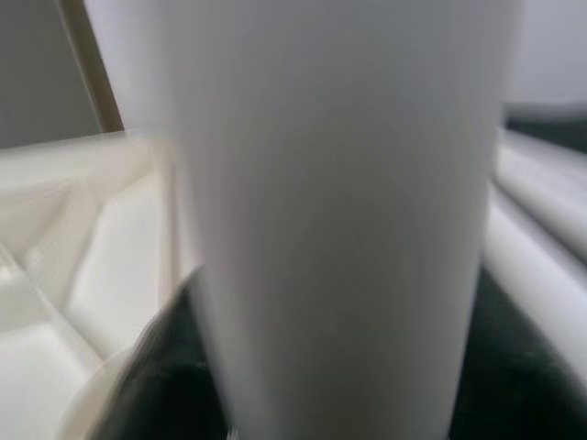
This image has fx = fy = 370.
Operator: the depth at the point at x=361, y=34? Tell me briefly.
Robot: Approximately 5cm.
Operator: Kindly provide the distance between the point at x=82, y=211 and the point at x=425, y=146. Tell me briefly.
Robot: Looks like 32cm.
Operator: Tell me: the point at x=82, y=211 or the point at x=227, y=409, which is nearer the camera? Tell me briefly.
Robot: The point at x=227, y=409, by the look of it.
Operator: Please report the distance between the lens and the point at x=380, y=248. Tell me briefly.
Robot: 6cm from the camera.
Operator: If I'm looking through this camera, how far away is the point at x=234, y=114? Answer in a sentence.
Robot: I'd say 6cm.
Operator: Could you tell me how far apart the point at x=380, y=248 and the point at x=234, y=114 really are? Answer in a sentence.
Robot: I'd say 3cm.
